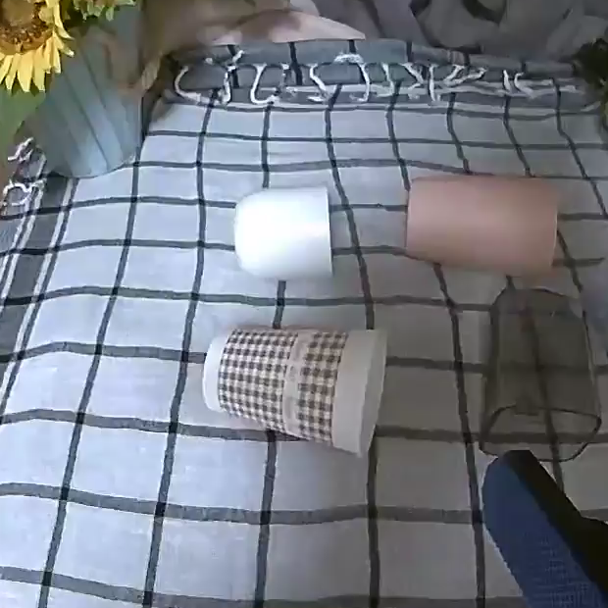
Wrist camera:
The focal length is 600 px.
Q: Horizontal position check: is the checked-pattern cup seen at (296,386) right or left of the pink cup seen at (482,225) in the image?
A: left
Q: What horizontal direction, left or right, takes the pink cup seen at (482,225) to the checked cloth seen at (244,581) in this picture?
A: left
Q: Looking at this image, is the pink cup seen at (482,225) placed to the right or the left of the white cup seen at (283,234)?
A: right
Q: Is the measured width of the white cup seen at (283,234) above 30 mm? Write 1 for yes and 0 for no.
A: 1
